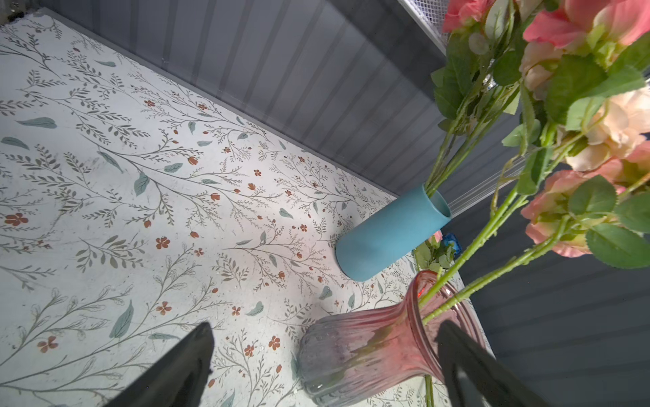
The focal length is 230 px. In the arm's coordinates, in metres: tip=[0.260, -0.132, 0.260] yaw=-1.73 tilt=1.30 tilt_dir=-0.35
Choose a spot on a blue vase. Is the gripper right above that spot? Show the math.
Blue vase: at (414, 216)
Going straight down, the gripper lands at: (192, 398)
Offset right in the picture ~ 0.209 m
Offset up in the picture ~ 0.205 m
Picture right, in the arm's axes = (cos(yaw), sin(yaw)) = (cos(-1.73), sin(-1.73)) = (-0.159, -0.987)
Picture up, in the arm's axes = (-sin(yaw), cos(yaw)) = (0.987, -0.159)
Move = offset right * picture right + offset up * picture up = 0.209 * (-0.159, -0.987) + 0.205 * (0.987, -0.159) = (0.169, -0.239) m
Goal = tip + move = (0.260, -0.132) + (0.169, -0.239) = (0.429, -0.371) m
Distance to move = sqrt(0.169**2 + (-0.239)**2) = 0.293 m
Lined up (within 0.02 m)? 0.293 >= 0.02, so no
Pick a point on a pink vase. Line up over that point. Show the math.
Pink vase: at (362, 351)
Going straight down, the gripper lands at: (192, 398)
Offset right in the picture ~ 0.138 m
Offset up in the picture ~ 0.036 m
Picture right, in the arm's axes = (cos(yaw), sin(yaw)) = (cos(-1.73), sin(-1.73)) = (-0.159, -0.987)
Picture up, in the arm's axes = (-sin(yaw), cos(yaw)) = (0.987, -0.159)
Move = offset right * picture right + offset up * picture up = 0.138 * (-0.159, -0.987) + 0.036 * (0.987, -0.159) = (0.014, -0.142) m
Goal = tip + move = (0.260, -0.132) + (0.014, -0.142) = (0.274, -0.274) m
Distance to move = sqrt(0.014**2 + (-0.142)**2) = 0.143 m
Lined up before the move (within 0.02 m)? 0.143 >= 0.02, so no
